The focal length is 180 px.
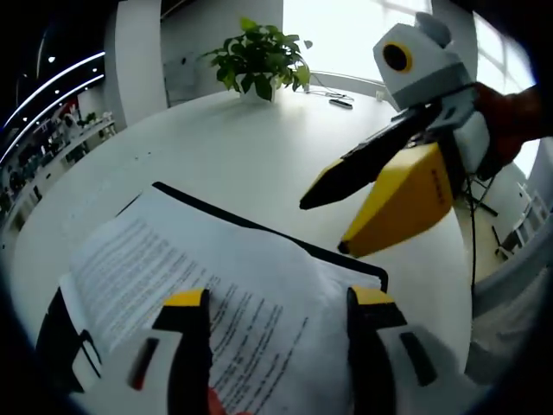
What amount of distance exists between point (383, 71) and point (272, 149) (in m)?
0.226

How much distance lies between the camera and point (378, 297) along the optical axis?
0.083 metres

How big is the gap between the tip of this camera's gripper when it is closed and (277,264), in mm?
24

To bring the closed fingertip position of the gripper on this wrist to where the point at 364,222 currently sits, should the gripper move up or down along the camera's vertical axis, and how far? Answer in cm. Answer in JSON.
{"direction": "up", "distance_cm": 5.4}

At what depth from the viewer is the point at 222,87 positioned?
213.0 centimetres

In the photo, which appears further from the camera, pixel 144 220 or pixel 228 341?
pixel 144 220

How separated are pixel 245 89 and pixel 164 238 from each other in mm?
567

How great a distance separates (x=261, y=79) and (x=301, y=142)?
0.346 m

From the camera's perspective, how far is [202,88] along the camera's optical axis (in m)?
2.210

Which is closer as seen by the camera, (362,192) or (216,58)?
(362,192)

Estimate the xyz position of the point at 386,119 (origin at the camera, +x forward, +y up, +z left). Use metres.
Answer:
(0.569, 0.349, -0.428)

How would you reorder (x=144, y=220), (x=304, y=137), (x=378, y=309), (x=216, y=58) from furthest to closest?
(x=216, y=58), (x=304, y=137), (x=144, y=220), (x=378, y=309)

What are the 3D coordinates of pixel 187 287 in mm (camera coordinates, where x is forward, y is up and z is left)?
(118, -62, 70)

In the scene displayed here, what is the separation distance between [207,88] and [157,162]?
271.0 cm

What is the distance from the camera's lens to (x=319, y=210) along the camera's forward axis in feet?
0.640

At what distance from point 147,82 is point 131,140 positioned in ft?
7.513

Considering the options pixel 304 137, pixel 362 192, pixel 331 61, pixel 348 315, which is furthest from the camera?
pixel 331 61

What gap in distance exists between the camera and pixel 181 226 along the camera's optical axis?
166mm

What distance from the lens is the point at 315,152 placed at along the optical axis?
11.71 inches

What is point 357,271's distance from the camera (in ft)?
0.434

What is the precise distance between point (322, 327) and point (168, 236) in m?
0.156

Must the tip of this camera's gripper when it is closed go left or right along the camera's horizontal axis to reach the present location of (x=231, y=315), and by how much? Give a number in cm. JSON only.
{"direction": "left", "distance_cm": 3.6}

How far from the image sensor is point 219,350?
0.085m

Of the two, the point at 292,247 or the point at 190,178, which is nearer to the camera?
the point at 292,247

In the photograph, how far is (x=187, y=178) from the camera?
0.240 metres

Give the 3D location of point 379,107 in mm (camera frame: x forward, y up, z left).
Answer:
(795, 561, -566)

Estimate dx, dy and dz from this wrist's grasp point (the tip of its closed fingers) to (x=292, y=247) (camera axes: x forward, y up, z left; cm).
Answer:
(2.9, 2.6, -0.8)
